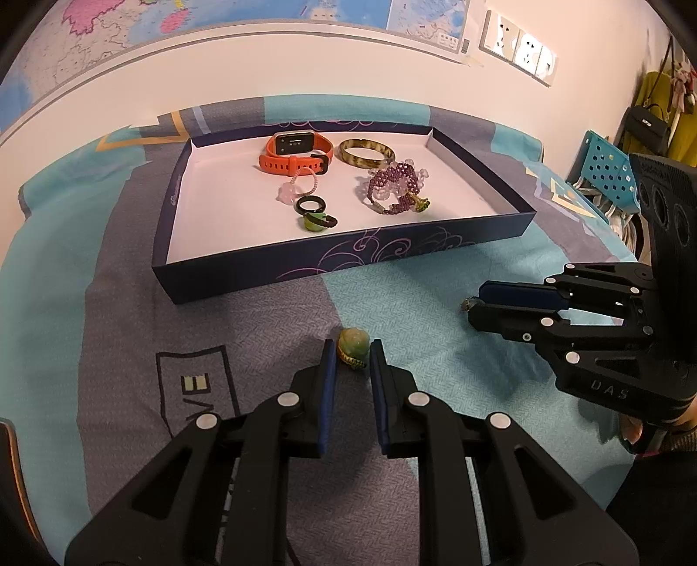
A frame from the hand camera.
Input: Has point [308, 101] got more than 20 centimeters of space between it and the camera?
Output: yes
